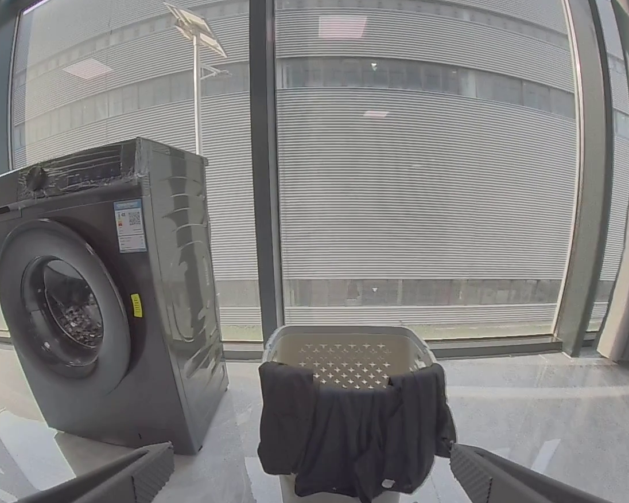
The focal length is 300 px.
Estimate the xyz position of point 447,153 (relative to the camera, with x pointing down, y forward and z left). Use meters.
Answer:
(-0.416, 1.173, -0.545)

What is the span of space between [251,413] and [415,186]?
107.1 centimetres

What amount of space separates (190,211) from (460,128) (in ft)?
3.570

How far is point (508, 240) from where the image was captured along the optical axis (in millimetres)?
1233

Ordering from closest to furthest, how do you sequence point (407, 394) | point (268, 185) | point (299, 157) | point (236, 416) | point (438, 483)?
point (407, 394) → point (438, 483) → point (236, 416) → point (268, 185) → point (299, 157)

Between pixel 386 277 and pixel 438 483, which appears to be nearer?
pixel 438 483

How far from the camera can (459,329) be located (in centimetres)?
130.5

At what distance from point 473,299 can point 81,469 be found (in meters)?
1.631

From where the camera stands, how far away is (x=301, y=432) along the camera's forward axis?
1.691ft

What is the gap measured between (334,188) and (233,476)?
1.057 meters

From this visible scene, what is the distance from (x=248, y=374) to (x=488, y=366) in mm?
1044

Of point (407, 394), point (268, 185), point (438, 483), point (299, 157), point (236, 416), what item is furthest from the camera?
point (299, 157)

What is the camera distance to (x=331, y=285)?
50.10 inches

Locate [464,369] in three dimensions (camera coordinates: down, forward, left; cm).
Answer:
(48.8, 113.5, -64.7)

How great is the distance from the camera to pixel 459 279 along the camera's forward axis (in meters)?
1.264

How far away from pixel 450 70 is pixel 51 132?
1846mm

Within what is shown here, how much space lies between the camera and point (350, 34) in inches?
42.52

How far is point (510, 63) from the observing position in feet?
3.558

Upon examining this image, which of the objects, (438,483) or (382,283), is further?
(382,283)

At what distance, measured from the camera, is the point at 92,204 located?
1.802 feet

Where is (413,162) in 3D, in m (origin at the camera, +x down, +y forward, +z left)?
(-0.370, 1.182, -0.399)

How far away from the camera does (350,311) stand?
4.238 ft

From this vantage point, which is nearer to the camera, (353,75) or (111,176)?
(111,176)
